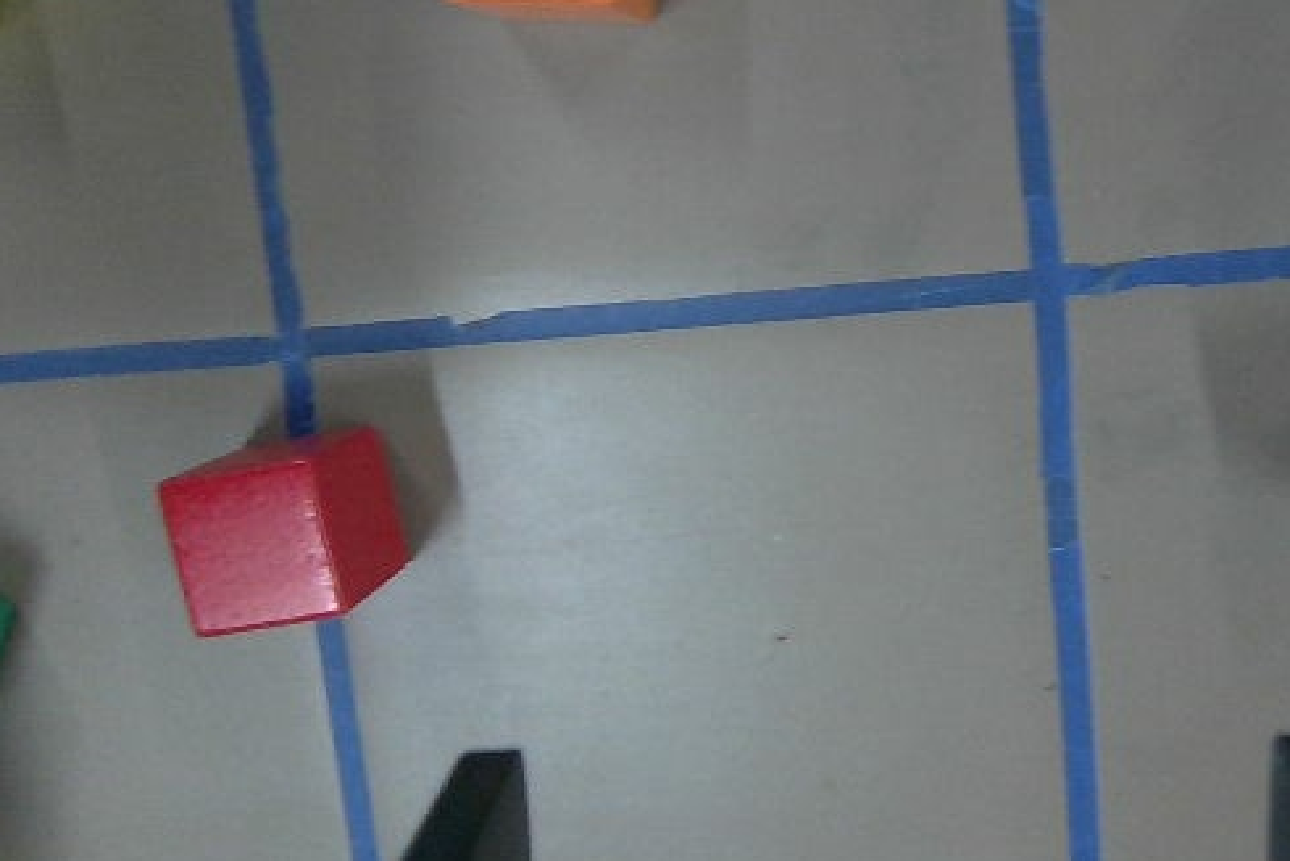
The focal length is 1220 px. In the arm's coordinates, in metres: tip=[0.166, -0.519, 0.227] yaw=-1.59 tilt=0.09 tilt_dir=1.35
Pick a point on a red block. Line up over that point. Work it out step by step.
Red block: pixel (283, 527)
Where the gripper would land: (907, 457)
Offset right in the image ≈ -0.184 m
Offset up in the image ≈ -0.012 m
Image right, in the arm's axes = (cos(yaw), sin(yaw)) = (cos(-1.59), sin(-1.59)) = (-0.019, -1.000)
Image up, in the arm's axes = (-sin(yaw), cos(yaw)) = (1.000, -0.019)
Move = offset right × image right + offset up × image up = -0.184 × (-0.019, -1.000) + (-0.012) × (1.000, -0.019) = (-0.009, 0.184) m
Goal = tip + move = (0.166, -0.519) + (-0.009, 0.184) = (0.157, -0.335) m
Distance to move = √((-0.009)² + 0.184²) = 0.184 m
Already lined up (within 0.02 m)? 0.184 ≥ 0.02, so no
